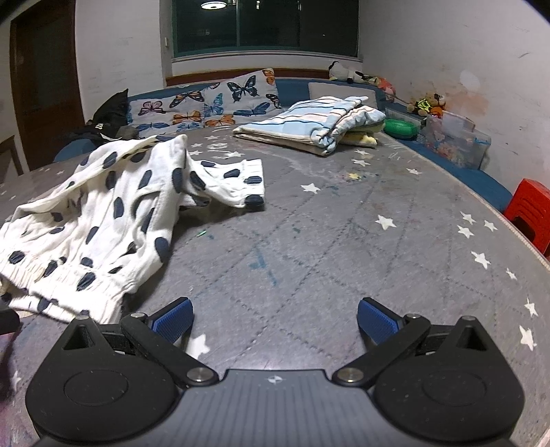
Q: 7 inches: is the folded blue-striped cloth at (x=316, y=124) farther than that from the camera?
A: Yes.
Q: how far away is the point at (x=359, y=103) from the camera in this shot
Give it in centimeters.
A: About 40.6 centimeters.
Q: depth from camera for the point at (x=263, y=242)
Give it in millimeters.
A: About 211 millimeters.
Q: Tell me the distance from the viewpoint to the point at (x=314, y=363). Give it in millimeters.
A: About 128 millimeters.
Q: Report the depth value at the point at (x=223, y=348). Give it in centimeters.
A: About 13.6 centimeters.
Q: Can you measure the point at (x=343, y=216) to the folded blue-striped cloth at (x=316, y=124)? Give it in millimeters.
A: About 205 millimeters.
